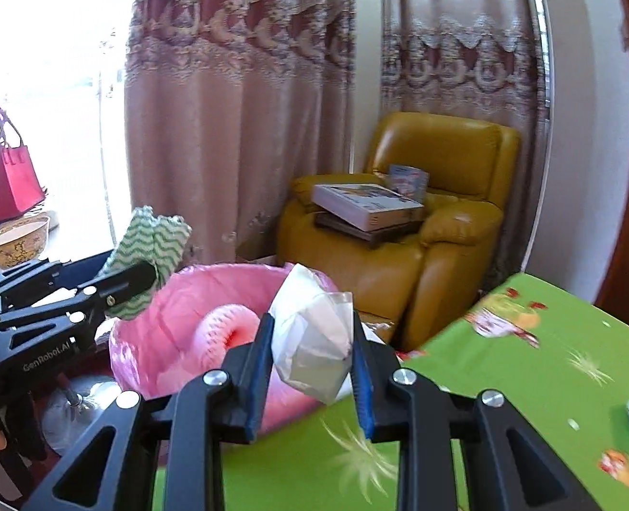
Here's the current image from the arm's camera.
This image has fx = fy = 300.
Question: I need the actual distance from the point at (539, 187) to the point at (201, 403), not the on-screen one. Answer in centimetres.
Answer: 171.3 centimeters

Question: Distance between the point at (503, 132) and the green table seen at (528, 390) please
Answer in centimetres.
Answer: 144.4 centimeters

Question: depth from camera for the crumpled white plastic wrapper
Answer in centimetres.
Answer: 9.8 centimeters

